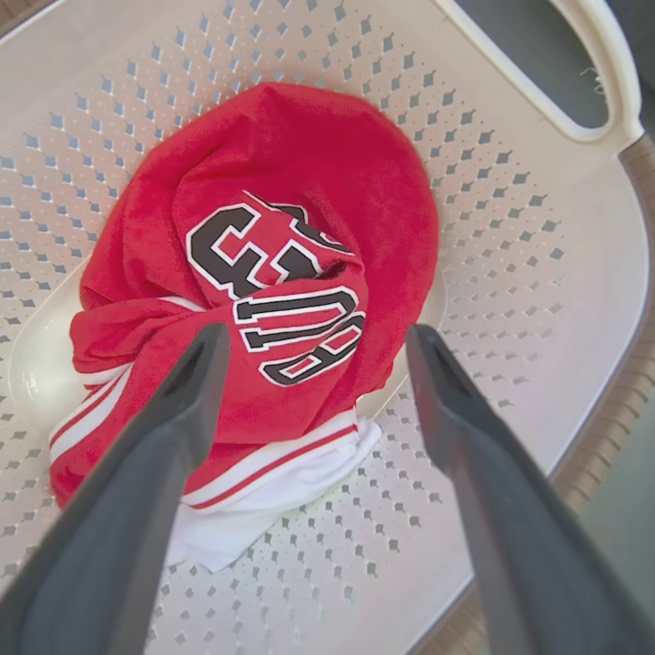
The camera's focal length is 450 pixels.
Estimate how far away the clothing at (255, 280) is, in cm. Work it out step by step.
Actual span ~ 21.5 cm
Edge pixels: (209, 513), (294, 87)
Apparent span = sqrt((294 - 209)**2 + (513 - 87)**2) = 434 px
Depth = focal length * actual span / apparent span = 450 * 21.5 / 434 = 22.3 cm
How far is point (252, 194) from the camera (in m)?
0.229
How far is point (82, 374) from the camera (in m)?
0.233
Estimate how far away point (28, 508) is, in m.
0.199
